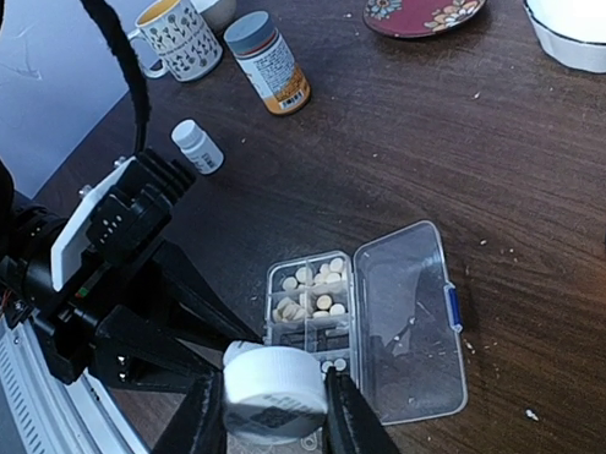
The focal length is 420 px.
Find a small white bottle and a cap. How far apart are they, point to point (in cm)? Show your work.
Small white bottle: at (190, 137), depth ~ 42.1 cm
Cap: at (252, 29), depth ~ 38.8 cm
Offset across the image ~ 12.1 cm
Depth offset = 42.1 - 38.8 = 3.3 cm
Straight-line distance = sqrt(offset across the image**2 + depth offset**2) = sqrt(12.1**2 + 3.3**2) = 12.5 cm
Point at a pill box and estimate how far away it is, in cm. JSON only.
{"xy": [397, 335], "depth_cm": 25.3}
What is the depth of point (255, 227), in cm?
37.5
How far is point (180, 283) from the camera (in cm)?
21.4
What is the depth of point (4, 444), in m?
0.324
